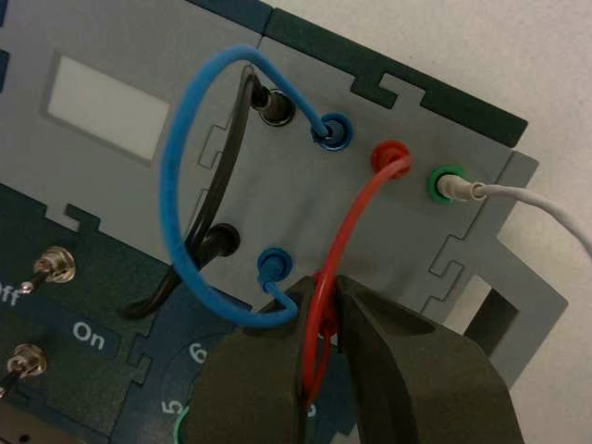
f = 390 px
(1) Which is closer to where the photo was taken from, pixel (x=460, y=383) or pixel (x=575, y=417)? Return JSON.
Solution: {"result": "pixel (x=460, y=383)"}
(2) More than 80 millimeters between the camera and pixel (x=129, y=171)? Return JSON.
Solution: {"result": true}
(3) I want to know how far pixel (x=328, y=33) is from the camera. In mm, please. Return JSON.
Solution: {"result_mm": 137}
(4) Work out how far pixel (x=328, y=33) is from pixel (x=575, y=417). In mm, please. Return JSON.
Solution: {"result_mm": 267}
